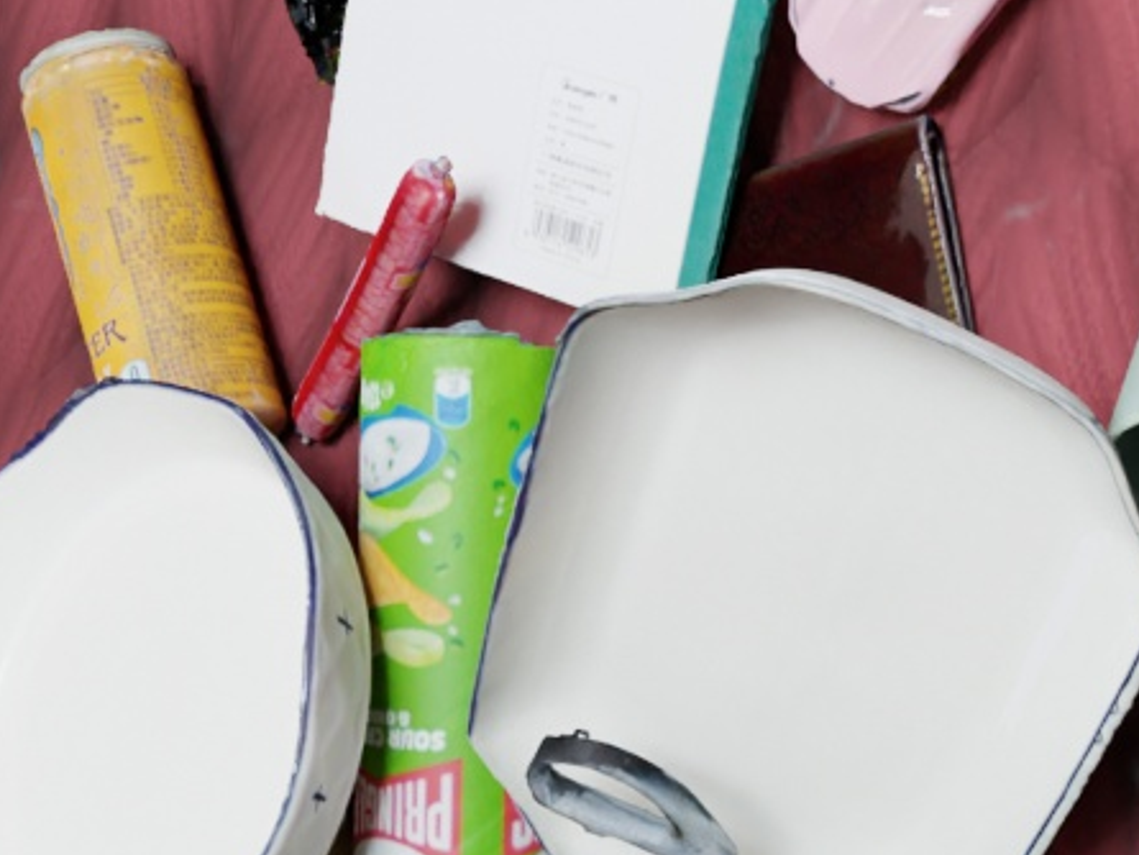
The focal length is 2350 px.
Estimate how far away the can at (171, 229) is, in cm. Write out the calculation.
Edges: (153, 35), (273, 432)
Real size ≈ 14.3 cm
Size in pixels = √((273 − 153)² + (432 − 35)²) = 415 px
Depth = focal length × real size ÷ size in pixels = 2350 × 14.3 ÷ 415 = 81.0 cm
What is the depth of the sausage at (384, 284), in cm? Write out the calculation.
Edges: (446, 160), (304, 442)
Real size ≈ 10.1 cm
Size in pixels = √((446 − 304)² + (442 − 160)²) = 316 px
Depth = focal length × real size ÷ size in pixels = 2350 × 10.1 ÷ 316 = 75.1 cm
